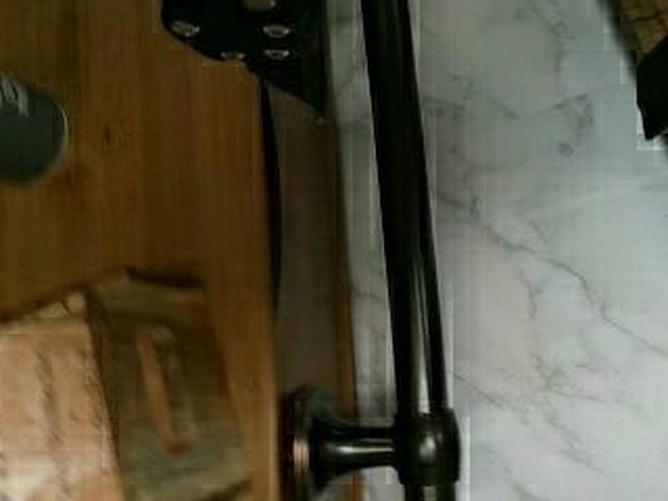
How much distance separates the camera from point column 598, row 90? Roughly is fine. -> About 13 in.
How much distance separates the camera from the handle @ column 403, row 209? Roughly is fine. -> About 11 in.
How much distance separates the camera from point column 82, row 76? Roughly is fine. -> About 11 in.
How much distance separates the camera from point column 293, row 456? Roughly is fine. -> About 10 in.
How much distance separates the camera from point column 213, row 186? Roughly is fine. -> About 10 in.
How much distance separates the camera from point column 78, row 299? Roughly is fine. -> About 8 in.
